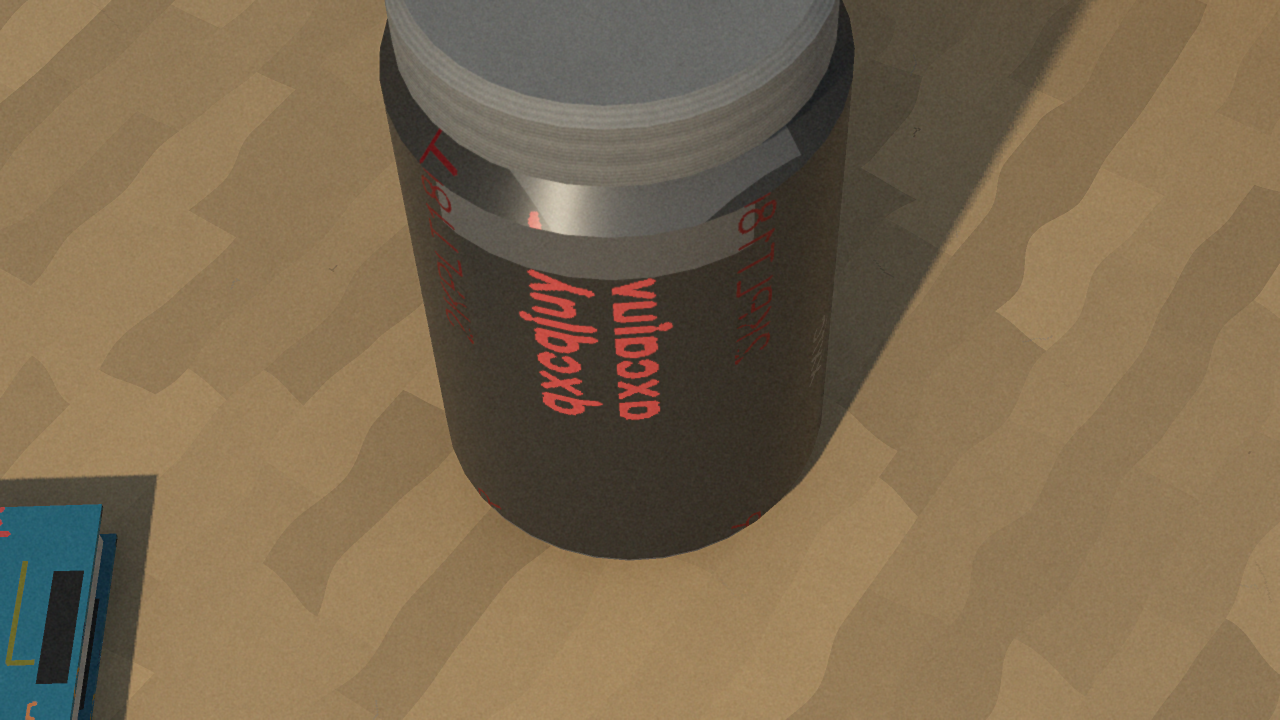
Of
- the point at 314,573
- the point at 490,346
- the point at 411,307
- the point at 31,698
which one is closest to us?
the point at 490,346

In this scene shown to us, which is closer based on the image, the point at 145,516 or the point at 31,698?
the point at 31,698

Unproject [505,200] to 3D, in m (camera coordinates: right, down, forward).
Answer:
(-0.017, -0.020, 0.257)

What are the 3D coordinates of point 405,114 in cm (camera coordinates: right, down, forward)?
(-3.1, -3.2, 26.6)

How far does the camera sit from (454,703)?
0.320 meters

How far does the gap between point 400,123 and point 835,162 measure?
59mm

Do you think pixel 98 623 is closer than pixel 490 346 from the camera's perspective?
No

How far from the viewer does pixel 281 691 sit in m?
0.322

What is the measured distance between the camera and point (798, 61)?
249 mm

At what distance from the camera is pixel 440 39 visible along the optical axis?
0.815 ft

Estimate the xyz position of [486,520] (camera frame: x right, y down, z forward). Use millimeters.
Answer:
(-26, 27, 339)

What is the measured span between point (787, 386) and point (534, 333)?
0.151 ft

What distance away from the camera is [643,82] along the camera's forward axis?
0.799 ft

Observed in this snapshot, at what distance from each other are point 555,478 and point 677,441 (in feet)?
0.074

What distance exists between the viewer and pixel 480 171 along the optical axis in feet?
0.847

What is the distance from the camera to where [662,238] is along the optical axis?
0.842 feet

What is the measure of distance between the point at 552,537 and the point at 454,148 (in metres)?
0.088

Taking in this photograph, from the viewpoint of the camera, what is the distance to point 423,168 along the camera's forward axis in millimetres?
263

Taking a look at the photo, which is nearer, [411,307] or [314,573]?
[314,573]

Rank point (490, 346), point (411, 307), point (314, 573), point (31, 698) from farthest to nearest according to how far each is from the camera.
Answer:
point (411, 307)
point (314, 573)
point (31, 698)
point (490, 346)

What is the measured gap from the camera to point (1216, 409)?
34.7 centimetres

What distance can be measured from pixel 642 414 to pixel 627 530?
3.4 cm

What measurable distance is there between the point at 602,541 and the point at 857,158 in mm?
100
